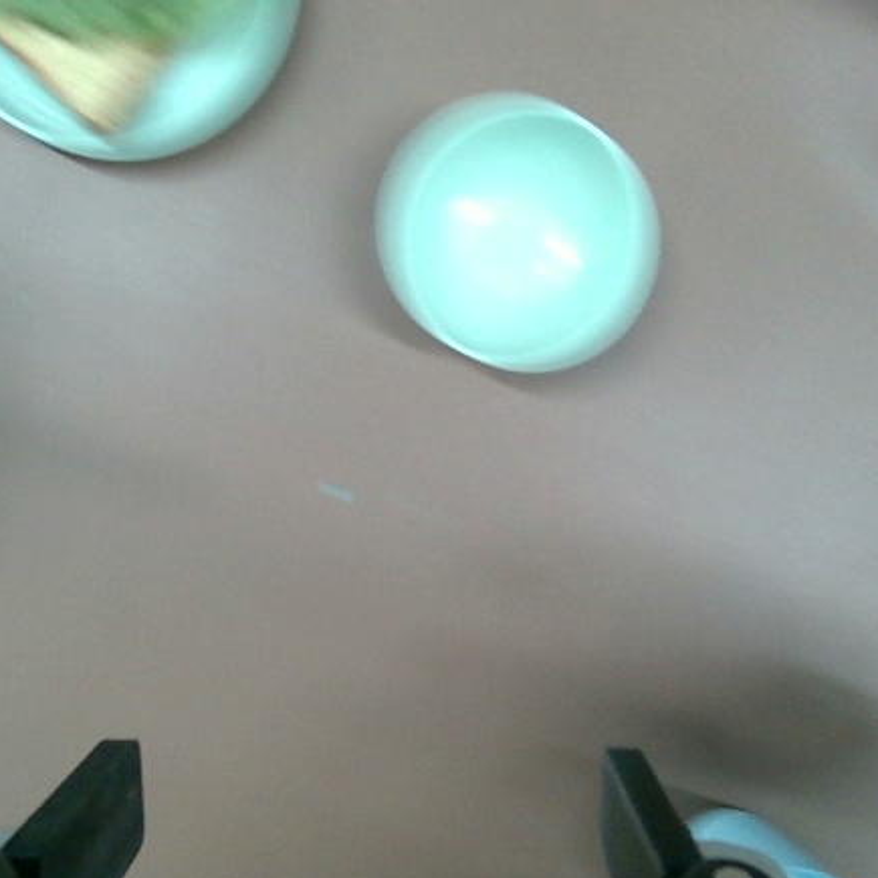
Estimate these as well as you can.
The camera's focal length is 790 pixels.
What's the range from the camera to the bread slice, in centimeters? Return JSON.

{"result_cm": 42.5}

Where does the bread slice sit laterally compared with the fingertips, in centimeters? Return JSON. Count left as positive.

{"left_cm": 16.7}

